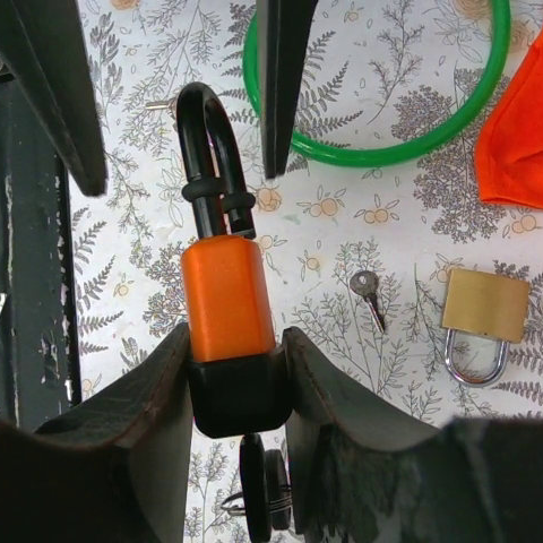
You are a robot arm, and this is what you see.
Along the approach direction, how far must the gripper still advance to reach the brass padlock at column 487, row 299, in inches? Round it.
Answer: 4
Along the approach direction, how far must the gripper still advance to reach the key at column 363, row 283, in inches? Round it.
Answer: 5
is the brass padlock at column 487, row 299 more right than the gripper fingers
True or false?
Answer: true
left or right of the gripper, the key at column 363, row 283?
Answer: right
